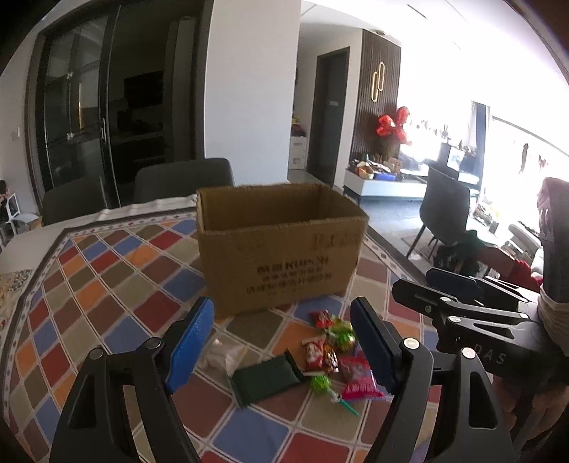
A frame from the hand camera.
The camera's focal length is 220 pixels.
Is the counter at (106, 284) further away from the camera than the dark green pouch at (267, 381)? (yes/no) yes
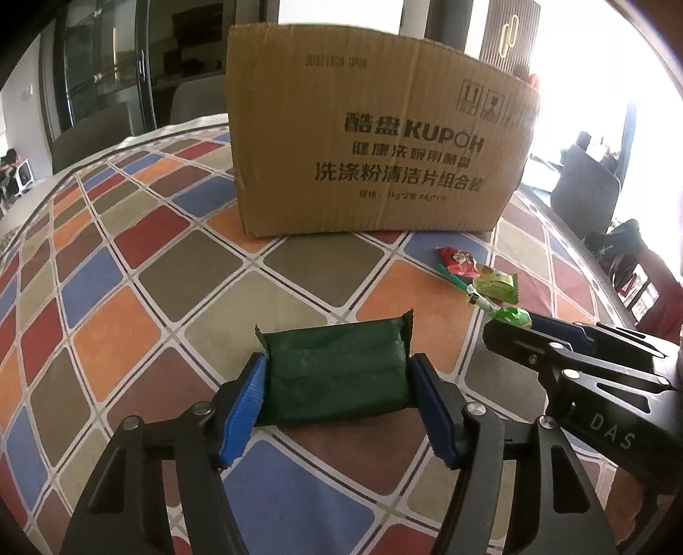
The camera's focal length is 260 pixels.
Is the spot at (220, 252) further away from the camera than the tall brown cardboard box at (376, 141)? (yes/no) yes
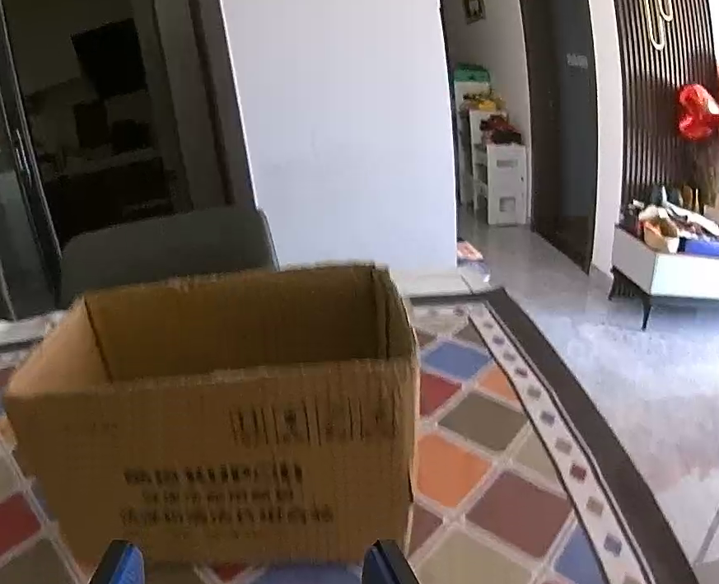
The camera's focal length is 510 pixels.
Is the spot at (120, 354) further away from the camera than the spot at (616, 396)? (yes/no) no
